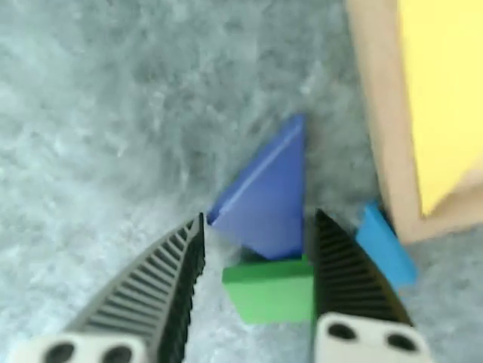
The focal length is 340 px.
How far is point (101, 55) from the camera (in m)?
0.098
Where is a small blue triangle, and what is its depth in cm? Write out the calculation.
Location: (376, 237)
Edges: (363, 217), (407, 285)
Apparent span = √((407 - 363)² + (285 - 217)²) = 81 px
Actual span ≈ 2.8 cm
Distance = focal length × actual span / apparent span = 340 × 2.8 / 81 = 11.8 cm
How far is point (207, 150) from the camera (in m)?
0.116
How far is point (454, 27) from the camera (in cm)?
9.2
